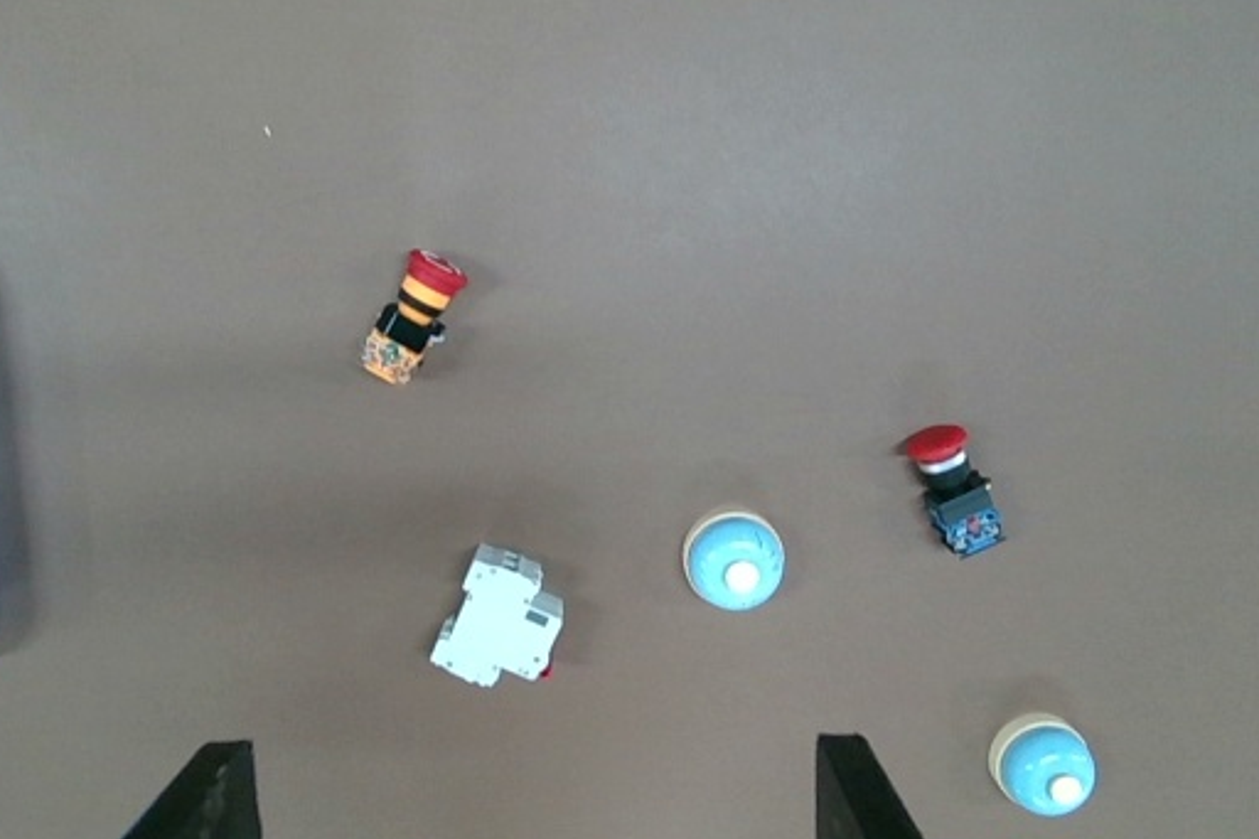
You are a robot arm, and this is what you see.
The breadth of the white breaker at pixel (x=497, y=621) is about 0.06 m.
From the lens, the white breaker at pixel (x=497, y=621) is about 0.59 m away.
